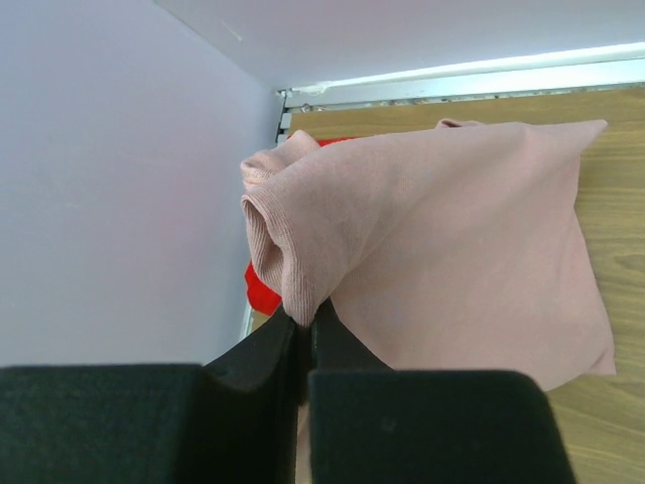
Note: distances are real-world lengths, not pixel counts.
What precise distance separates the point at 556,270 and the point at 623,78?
0.18 m

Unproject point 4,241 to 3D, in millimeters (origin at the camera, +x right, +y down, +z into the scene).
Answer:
(-254, -4, 310)

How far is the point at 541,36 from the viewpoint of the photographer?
13.13 inches

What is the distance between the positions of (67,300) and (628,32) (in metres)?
0.52

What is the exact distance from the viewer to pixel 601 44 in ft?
1.08

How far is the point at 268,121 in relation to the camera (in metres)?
0.54

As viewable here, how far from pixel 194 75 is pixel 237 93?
65 millimetres

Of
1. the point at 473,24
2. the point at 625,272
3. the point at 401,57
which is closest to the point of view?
the point at 625,272

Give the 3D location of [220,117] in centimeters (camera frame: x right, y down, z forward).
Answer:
(-12.6, -15.5, 47.3)

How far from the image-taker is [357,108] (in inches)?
18.21

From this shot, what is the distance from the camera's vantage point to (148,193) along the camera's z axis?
0.41 meters

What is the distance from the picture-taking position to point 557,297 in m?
0.28

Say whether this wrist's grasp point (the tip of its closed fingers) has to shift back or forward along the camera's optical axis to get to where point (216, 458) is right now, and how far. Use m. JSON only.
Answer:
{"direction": "back", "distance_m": 0.108}

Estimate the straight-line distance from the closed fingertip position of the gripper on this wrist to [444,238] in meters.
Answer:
0.09

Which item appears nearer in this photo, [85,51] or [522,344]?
[522,344]

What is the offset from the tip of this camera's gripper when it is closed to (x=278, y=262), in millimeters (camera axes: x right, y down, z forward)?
(-8, -14, -26)

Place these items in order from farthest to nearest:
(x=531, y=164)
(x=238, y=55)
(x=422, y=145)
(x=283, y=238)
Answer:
(x=238, y=55) > (x=531, y=164) > (x=422, y=145) > (x=283, y=238)

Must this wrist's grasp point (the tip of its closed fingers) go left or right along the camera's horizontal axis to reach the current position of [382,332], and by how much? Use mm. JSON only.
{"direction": "right", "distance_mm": 33}

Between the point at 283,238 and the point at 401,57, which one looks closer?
the point at 283,238

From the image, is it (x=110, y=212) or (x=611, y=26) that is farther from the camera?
(x=110, y=212)

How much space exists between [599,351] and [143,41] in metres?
0.48

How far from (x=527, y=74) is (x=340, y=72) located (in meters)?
0.20

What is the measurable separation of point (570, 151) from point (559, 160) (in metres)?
0.01

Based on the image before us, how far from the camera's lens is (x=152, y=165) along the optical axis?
0.41 meters

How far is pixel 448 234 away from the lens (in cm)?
20.7

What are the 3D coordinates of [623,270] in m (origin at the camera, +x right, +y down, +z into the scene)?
(0.229, 0.018, 0.299)

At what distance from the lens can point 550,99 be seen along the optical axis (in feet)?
1.13
